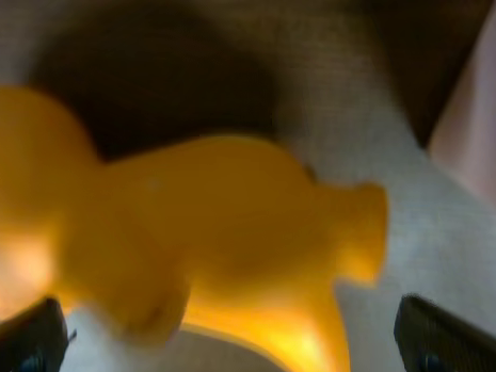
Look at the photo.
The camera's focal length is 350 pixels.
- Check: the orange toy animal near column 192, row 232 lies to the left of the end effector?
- Yes.
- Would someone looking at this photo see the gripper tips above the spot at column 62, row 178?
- No.
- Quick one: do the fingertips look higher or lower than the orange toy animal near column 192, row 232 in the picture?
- Lower.
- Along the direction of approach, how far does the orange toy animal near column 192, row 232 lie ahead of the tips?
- 12 millimetres.
